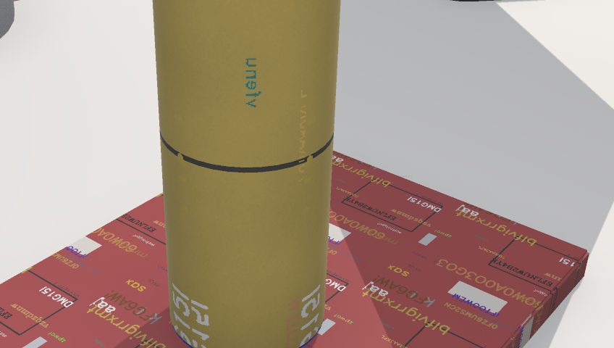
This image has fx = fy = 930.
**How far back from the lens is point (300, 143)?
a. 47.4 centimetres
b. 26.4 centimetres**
b

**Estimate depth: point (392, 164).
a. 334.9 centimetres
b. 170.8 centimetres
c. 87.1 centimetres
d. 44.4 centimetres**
d

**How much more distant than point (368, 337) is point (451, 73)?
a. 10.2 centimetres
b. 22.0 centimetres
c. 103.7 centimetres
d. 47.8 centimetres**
b

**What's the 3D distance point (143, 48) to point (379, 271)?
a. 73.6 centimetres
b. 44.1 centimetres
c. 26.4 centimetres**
c

